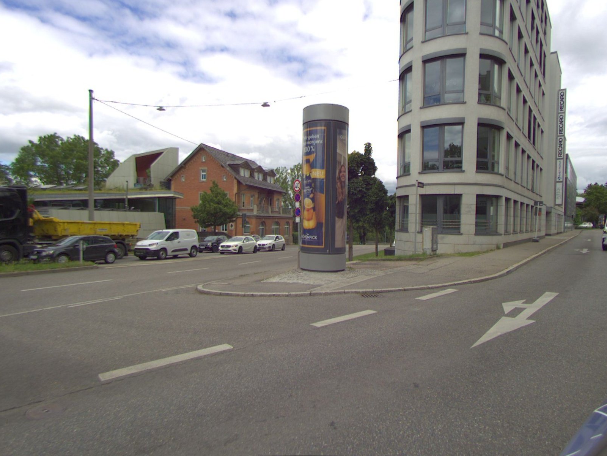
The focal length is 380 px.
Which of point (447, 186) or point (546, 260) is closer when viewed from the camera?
point (546, 260)

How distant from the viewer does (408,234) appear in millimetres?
20975

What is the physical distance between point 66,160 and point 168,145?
1614 cm

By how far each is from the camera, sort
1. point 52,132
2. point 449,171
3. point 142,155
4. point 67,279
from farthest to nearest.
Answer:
point 52,132, point 142,155, point 449,171, point 67,279

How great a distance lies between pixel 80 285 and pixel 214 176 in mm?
40182

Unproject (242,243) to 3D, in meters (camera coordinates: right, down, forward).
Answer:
(-4.90, 1.15, 30.41)

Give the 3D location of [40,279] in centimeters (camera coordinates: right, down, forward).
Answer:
(-903, 170, 1294)

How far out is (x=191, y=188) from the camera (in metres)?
52.2

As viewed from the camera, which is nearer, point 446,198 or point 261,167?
point 446,198

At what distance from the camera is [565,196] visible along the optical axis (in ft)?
184

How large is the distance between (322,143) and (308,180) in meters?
1.14

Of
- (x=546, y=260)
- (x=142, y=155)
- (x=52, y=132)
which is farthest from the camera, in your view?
(x=52, y=132)

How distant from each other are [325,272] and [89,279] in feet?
28.4

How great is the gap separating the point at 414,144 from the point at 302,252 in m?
12.0

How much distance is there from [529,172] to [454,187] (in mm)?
13692

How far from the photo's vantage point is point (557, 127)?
144ft

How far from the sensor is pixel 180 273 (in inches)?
629

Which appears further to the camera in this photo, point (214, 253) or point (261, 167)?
point (261, 167)

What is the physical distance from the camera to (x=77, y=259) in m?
18.1

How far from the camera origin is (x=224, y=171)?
50.4m

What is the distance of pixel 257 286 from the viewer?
10.2m

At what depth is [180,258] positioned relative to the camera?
23.1 m

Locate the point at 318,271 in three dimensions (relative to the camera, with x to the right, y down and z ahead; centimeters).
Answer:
(45, 122, 1112)
